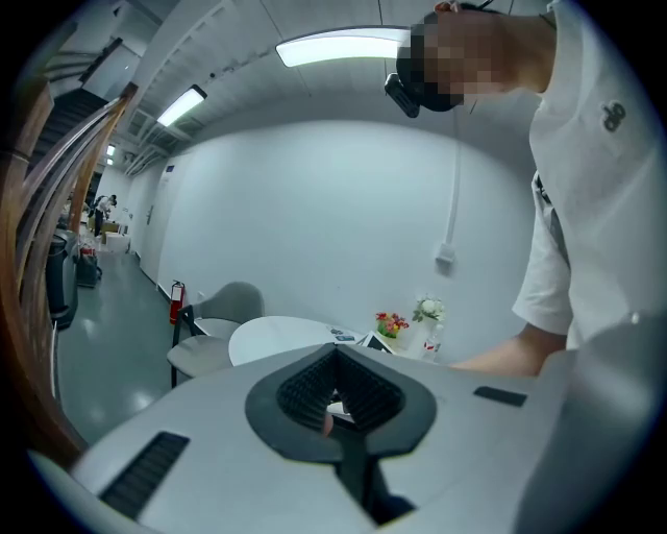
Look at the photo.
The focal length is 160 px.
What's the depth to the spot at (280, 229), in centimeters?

The camera is 103.2 cm from the spot at (280, 229).

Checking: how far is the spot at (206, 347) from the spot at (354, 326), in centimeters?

Somewhere around 87.8 cm.

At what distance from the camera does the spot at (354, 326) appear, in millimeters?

Estimated at 877 mm.

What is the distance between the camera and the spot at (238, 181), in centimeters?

Approximately 118.6 cm.

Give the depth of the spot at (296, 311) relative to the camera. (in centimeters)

Somewhere near 97.2 cm.

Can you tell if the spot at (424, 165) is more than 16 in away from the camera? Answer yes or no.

Yes

